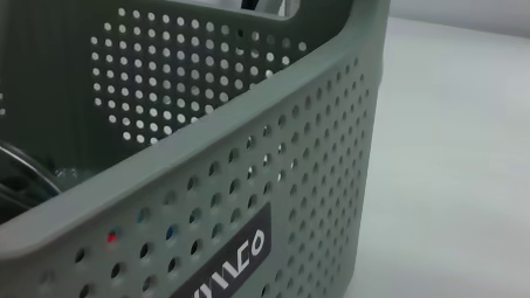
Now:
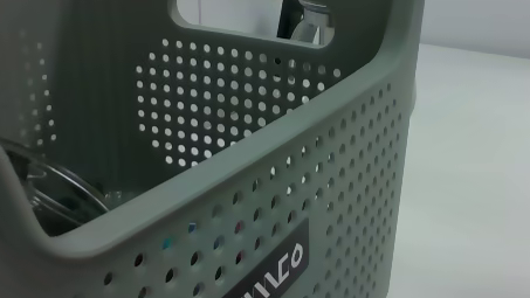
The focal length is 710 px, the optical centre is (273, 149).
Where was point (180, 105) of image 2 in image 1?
[138, 79]
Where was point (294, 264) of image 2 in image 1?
[254, 252]
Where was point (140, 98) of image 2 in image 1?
[96, 71]
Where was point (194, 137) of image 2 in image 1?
[153, 112]
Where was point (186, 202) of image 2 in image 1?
[133, 191]
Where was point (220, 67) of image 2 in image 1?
[180, 38]
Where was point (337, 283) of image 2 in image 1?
[300, 268]
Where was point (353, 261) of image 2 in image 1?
[318, 245]
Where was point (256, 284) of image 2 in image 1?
[214, 275]
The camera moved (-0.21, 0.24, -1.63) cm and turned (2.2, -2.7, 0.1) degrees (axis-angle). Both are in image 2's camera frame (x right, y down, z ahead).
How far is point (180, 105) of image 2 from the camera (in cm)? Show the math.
Same point in image 1: (138, 79)
Lens distortion: small
With the camera's turn undone = (138, 79) rotated by (-2.2, 2.7, -0.1) degrees = (173, 107)
Shift in x = 173 − 180 = -7 px, too small to triangulate
Depth ≈ 46.4 cm
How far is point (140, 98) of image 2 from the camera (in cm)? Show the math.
Same point in image 1: (96, 71)
Lens distortion: small
With the camera's turn undone = (96, 71) rotated by (-2.2, 2.7, -0.1) degrees = (132, 99)
Shift in x = 132 − 140 = -8 px, too small to triangulate
Depth ≈ 47.3 cm
